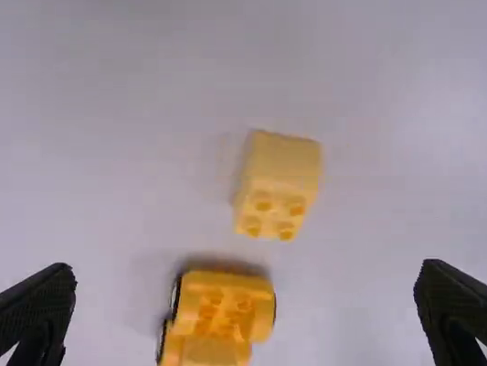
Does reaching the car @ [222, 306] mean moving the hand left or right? left
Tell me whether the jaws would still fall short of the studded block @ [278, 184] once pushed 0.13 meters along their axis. no
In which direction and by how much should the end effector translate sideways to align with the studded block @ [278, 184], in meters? right: 0.013 meters
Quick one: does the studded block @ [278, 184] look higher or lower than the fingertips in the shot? higher
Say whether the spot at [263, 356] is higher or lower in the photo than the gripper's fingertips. lower
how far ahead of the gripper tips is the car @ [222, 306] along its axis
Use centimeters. 7.1 centimeters
